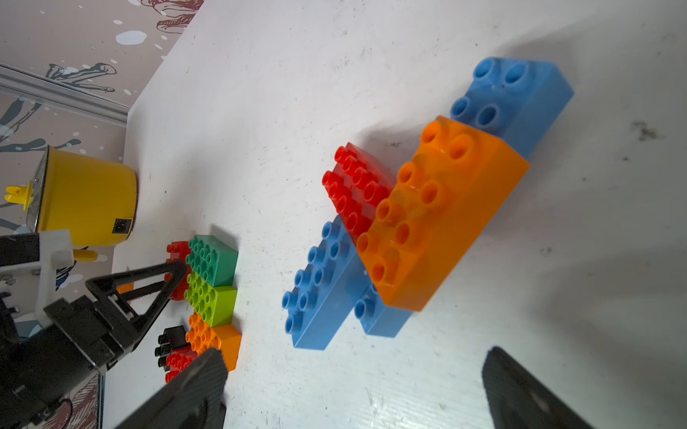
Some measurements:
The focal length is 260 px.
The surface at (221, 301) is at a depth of 25.2 centimetres.
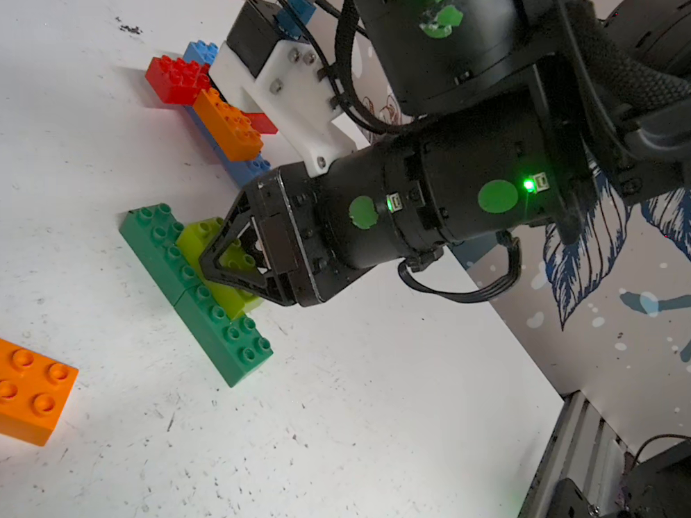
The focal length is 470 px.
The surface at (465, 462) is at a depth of 41.5 centimetres.
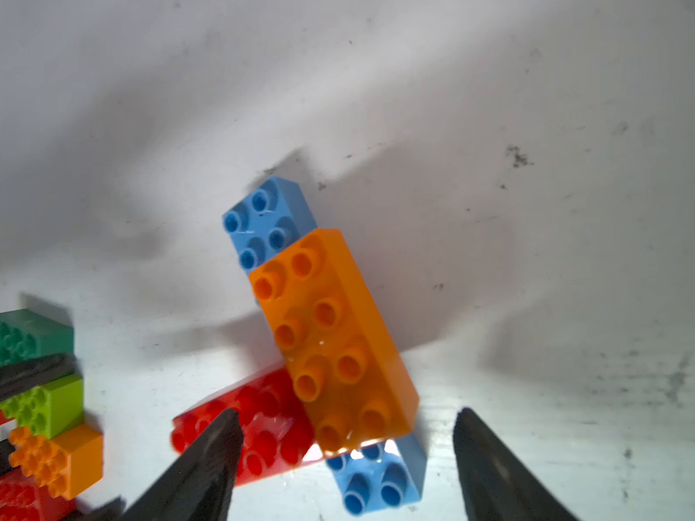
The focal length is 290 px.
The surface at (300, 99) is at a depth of 13.1 centimetres.
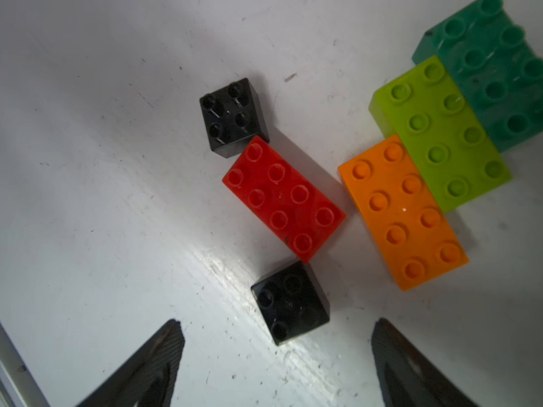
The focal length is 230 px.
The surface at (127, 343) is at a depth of 16.4 centimetres.
